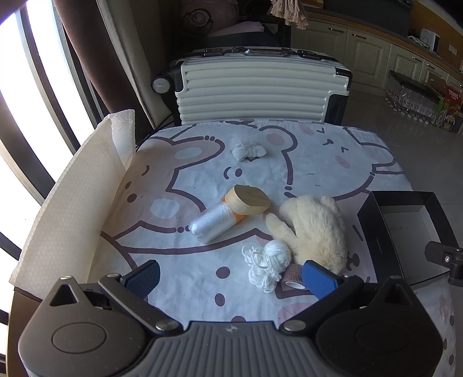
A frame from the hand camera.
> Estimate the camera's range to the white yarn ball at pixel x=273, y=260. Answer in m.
Approx. 0.284 m
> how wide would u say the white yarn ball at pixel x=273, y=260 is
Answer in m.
Approx. 0.061 m
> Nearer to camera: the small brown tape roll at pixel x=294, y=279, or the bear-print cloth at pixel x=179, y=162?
The small brown tape roll
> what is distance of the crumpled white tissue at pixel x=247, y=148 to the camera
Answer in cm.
Approx. 45.4 cm
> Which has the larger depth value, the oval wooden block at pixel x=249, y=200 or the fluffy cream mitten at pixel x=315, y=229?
The oval wooden block
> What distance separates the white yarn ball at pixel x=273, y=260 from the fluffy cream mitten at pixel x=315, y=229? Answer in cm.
Approx. 7.2 cm
